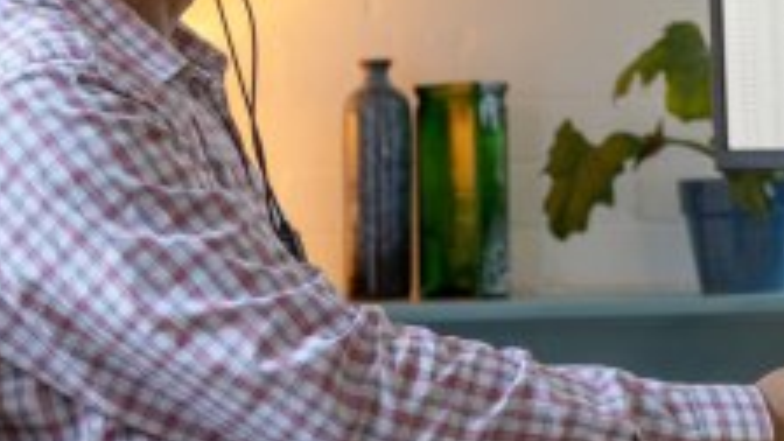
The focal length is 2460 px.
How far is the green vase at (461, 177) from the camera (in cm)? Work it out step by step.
Opposite edges: (460, 81), (464, 298)
True size: about 26.0 cm
Size in the image = sqrt((464 - 460)^2 + (298 - 81)^2) = 217 px
Distance = focal length * true size / size in the image = 2460 * 26.0 / 217 = 294.7 cm
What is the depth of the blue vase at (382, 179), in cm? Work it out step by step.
Opposite edges: (379, 57), (378, 300)
True size: about 29.2 cm
Size in the image = sqrt((379 - 378)^2 + (300 - 57)^2) = 243 px
Distance = focal length * true size / size in the image = 2460 * 29.2 / 243 = 295.6 cm
